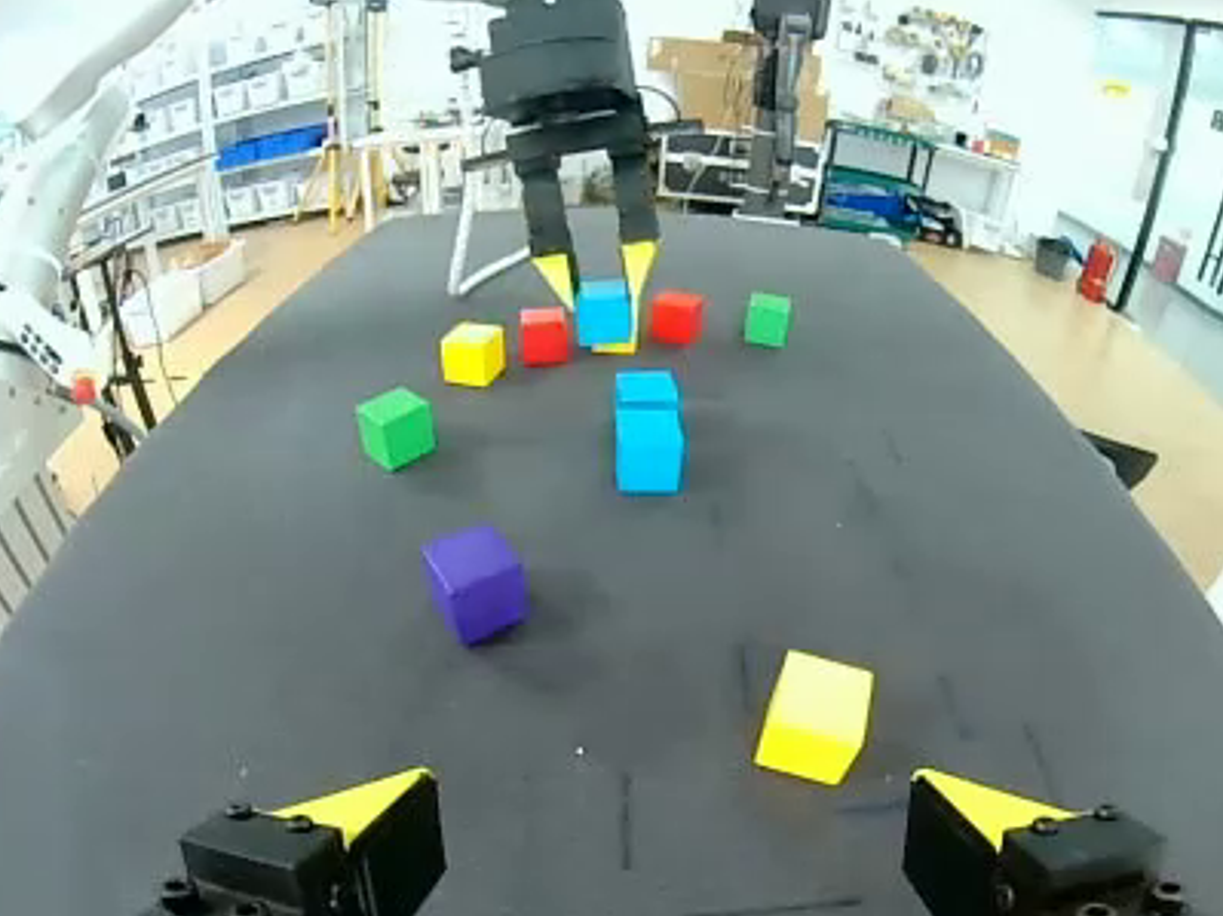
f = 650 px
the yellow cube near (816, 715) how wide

3.1 centimeters

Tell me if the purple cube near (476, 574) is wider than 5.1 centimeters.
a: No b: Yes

a

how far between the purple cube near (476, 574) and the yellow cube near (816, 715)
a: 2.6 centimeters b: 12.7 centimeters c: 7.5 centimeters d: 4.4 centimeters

b

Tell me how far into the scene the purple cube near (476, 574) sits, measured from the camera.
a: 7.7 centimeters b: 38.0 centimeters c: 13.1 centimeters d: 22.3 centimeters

d

